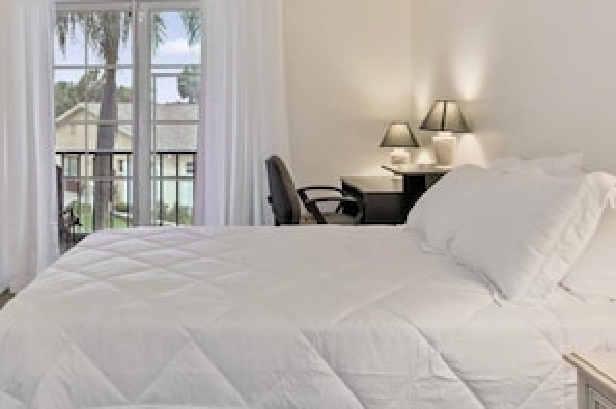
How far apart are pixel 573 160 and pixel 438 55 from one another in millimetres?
1667

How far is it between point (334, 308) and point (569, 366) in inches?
24.0

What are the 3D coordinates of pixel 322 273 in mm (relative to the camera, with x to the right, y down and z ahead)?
(31, 220, 2045)

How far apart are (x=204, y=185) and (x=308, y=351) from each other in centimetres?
264

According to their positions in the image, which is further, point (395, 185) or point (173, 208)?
point (173, 208)

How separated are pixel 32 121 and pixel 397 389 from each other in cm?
324

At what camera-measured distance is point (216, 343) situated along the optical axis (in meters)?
1.61

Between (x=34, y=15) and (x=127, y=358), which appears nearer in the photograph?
(x=127, y=358)

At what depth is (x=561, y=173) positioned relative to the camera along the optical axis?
7.73 ft

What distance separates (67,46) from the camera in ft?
13.3

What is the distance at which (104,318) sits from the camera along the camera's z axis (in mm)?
1597

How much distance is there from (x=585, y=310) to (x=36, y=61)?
3.54 m

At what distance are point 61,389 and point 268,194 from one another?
2.62 m

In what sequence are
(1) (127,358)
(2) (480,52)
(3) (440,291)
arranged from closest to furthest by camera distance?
(1) (127,358) < (3) (440,291) < (2) (480,52)

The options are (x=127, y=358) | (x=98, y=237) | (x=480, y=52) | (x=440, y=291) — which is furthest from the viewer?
(x=480, y=52)

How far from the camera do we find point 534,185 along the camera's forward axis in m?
2.06

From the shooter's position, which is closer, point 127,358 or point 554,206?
point 127,358

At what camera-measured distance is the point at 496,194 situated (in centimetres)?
218

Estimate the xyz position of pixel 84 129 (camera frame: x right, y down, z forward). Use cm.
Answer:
(-170, -56, 417)

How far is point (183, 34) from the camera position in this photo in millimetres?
4152

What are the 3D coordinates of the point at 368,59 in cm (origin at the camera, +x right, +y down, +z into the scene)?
(41, -107, 431)

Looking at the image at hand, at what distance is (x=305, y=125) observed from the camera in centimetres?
429

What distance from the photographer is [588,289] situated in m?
1.90
